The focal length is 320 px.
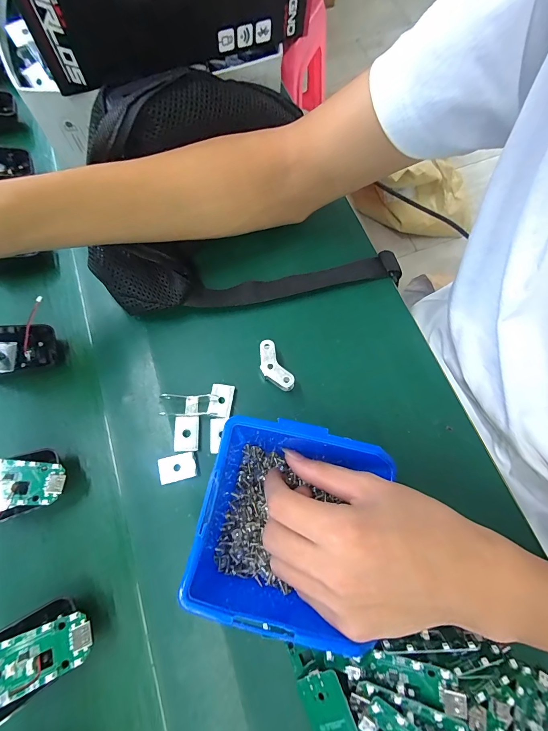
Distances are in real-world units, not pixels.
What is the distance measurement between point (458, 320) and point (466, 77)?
6.91 inches

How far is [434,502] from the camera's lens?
194 mm

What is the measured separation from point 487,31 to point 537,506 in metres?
0.376

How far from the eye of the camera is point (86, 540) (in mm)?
244

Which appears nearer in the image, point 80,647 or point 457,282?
point 80,647

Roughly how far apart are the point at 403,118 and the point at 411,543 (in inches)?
10.12

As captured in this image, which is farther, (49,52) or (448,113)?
(49,52)

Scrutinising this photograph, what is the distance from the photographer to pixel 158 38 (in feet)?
0.855

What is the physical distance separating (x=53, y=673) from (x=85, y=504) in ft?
0.326

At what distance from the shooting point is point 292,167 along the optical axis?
0.864ft

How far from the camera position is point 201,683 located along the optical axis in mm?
210

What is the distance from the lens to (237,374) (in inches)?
11.22

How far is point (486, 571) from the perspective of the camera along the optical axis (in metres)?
0.164

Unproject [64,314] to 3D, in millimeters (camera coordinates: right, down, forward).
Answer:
(-211, -51, 318)

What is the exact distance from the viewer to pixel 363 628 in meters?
0.169

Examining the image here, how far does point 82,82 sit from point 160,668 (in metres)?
0.454

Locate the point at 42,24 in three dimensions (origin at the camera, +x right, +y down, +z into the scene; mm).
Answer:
(-165, -243, 225)

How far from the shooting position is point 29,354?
284 mm

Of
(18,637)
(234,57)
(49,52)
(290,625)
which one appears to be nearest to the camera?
(290,625)

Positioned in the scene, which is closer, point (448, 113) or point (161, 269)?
point (448, 113)

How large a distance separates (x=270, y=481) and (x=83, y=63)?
0.357 meters

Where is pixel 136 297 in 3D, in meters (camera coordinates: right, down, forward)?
(-0.119, -0.059, 0.274)

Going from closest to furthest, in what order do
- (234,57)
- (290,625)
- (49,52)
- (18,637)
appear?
(290,625) < (18,637) < (49,52) < (234,57)
